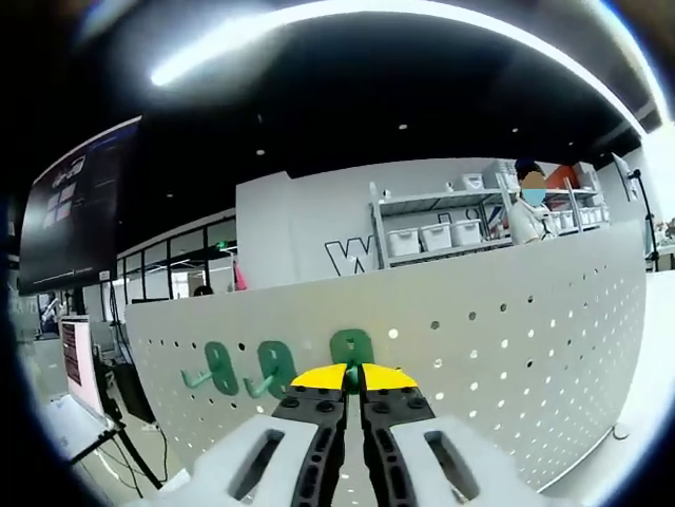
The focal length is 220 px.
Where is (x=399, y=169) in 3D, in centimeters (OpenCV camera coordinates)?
(63.8, -118.7, 273.1)

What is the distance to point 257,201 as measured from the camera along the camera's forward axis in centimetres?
272.4

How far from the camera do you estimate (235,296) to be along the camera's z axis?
137mm

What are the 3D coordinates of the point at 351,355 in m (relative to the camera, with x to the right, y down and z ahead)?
(0.001, 0.057, 0.125)

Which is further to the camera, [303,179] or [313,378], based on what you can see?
[303,179]

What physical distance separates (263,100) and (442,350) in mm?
2300

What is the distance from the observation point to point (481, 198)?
2245 millimetres

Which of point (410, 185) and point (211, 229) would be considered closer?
point (410, 185)

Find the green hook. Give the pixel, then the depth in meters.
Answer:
(349, 348), 0.126 meters

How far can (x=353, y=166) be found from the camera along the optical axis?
2801 millimetres

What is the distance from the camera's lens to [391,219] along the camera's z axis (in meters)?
2.630

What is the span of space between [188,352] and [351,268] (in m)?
2.530

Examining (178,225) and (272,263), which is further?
(178,225)

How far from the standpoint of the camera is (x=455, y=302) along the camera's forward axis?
124 millimetres

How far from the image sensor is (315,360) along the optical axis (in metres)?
0.128

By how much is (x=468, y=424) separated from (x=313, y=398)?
131 millimetres

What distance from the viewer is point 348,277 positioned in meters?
0.131

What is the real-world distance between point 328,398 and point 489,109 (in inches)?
116.23
